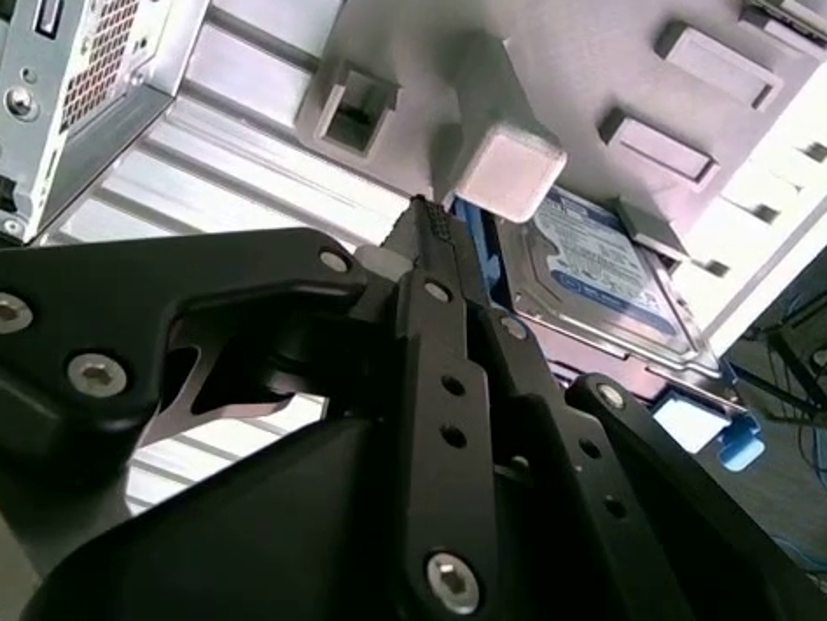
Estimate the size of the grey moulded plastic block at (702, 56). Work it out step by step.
Real span ≈ 6.2 cm
Edge pixels: (663, 34), (774, 97)
Apparent span = √((774 - 663)² + (97 - 34)²) = 128 px
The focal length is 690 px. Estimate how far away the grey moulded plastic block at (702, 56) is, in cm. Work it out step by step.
Distance from the camera = focal length · real span / apparent span = 690 · 6.2 / 128 = 33.4 cm
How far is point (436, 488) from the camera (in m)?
0.073
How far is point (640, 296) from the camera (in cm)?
28.8
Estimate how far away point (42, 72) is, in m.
0.181
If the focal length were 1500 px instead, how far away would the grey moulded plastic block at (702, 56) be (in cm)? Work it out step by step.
Distance from the camera = focal length · real span / apparent span = 1500 · 6.2 / 128 = 72.7 cm
